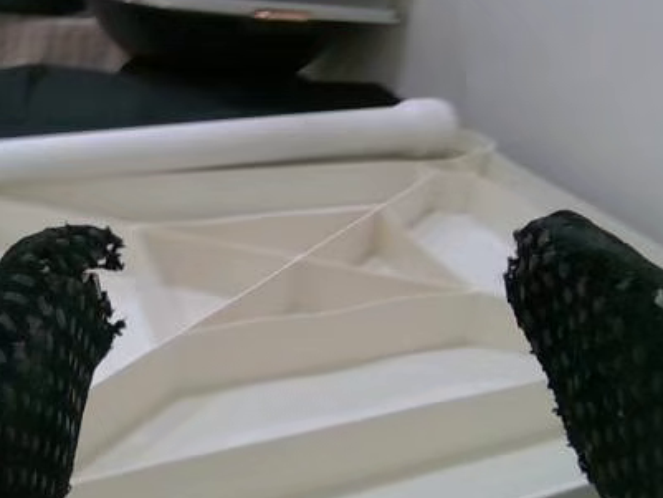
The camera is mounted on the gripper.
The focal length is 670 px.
How far away does point (14, 255) sit from the point where this was shot?
a) 39 millimetres b) 82 millimetres c) 353 millimetres d) 170 millimetres
b)
Check if point (429, 149) is closer to camera than point (243, 232).
a) No b) Yes
a)
What's the z-distance of point (85, 179) from the camera?
a) 99 millimetres b) 399 millimetres c) 199 millimetres
b)
depth from camera for point (164, 313)
a) 706 millimetres b) 333 millimetres c) 1496 millimetres
b)
Range to point (5, 179)?
a) 1873 millimetres b) 641 millimetres c) 1096 millimetres d) 375 millimetres
d)
Camera-to-point (369, 67) range?
a) 1630 millimetres b) 900 millimetres
b)
